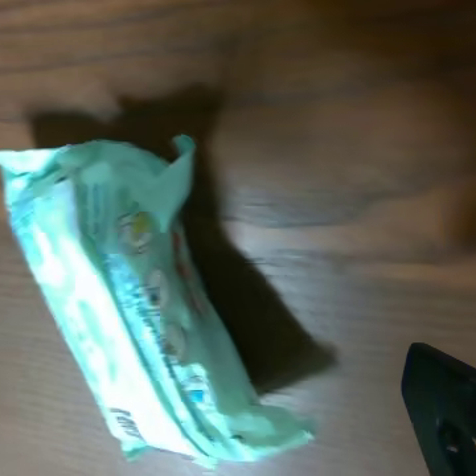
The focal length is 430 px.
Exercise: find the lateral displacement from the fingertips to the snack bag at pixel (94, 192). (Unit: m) Probably 0.022 m to the left.
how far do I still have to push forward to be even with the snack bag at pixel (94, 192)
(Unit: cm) 3.5 cm ahead.
